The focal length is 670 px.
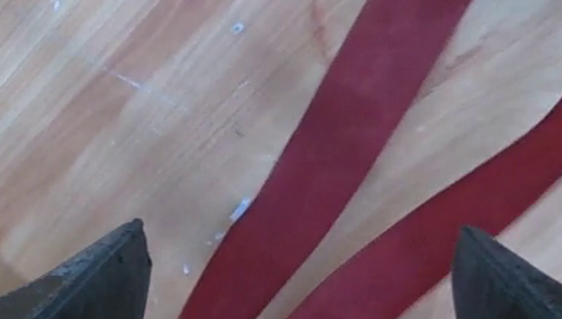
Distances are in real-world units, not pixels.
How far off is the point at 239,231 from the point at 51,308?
11.3 centimetres

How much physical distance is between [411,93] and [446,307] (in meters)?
0.07

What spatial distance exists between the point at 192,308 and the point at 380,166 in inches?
2.93

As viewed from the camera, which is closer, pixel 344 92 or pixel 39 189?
pixel 344 92

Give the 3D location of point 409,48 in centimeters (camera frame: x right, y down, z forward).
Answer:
(3.7, -3.1, 18.9)

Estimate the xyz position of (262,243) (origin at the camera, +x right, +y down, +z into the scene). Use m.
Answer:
(-0.005, 0.026, 0.205)

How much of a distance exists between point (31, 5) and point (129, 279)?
0.378 ft

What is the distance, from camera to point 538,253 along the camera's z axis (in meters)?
0.19

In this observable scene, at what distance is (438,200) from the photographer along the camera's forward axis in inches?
7.66

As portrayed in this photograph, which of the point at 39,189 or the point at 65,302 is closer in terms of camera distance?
the point at 65,302

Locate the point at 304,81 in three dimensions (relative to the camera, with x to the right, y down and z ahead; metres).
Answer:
(0.007, -0.023, 0.196)

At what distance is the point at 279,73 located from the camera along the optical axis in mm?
197

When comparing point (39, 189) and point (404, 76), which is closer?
point (404, 76)

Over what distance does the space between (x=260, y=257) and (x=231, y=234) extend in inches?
0.45

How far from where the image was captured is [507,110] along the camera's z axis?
0.615ft

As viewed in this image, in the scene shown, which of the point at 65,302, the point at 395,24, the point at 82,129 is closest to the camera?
the point at 65,302

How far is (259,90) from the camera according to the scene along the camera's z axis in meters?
0.20

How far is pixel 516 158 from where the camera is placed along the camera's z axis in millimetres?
189

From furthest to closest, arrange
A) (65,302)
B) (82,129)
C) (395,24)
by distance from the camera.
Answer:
(82,129)
(395,24)
(65,302)

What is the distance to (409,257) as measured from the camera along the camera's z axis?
198mm

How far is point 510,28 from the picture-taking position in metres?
0.18

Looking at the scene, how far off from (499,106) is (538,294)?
0.10 metres

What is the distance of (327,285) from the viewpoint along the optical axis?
0.20m
